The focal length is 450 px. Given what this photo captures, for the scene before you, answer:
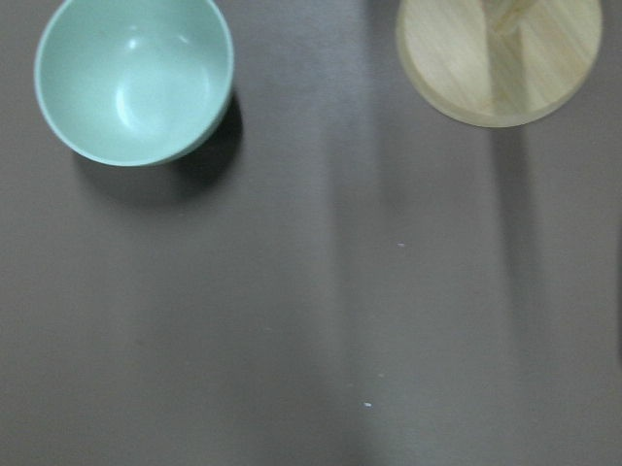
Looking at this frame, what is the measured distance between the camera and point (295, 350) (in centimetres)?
33.5

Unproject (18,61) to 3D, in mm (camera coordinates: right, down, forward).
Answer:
(-235, -137, 359)

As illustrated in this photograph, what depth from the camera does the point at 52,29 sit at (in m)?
0.310

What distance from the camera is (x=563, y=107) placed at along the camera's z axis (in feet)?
1.091

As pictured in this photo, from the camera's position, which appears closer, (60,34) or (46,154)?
(60,34)

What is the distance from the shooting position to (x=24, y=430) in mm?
341

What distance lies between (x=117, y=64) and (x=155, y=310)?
19.2 centimetres

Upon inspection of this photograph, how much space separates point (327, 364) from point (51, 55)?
0.294 m

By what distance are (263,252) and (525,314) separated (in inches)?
7.75

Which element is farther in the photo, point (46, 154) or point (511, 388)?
point (46, 154)

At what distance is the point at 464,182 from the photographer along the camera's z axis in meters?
0.334

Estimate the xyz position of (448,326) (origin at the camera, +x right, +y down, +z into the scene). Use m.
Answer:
(0.100, 0.070, 0.329)

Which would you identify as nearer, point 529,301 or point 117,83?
point 529,301

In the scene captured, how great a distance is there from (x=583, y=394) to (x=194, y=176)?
328 mm

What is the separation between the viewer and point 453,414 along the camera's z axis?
0.326 m

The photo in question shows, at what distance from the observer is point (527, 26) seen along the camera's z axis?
332mm

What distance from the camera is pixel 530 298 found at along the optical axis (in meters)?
0.327

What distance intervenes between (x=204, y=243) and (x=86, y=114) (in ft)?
0.418

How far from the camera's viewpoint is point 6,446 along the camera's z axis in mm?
341

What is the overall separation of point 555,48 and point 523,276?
0.170 metres

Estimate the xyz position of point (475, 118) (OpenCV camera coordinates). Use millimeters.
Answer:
(122, -84, 334)
